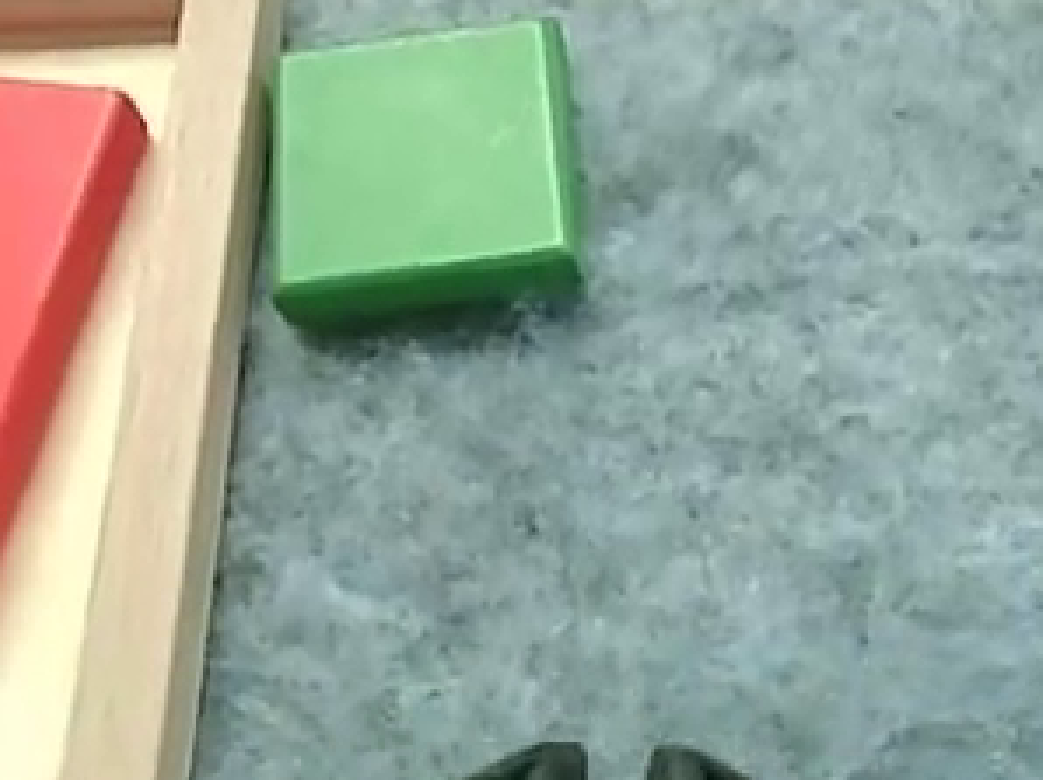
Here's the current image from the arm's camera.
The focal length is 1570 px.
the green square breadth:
3 centimetres.
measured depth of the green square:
18 centimetres.
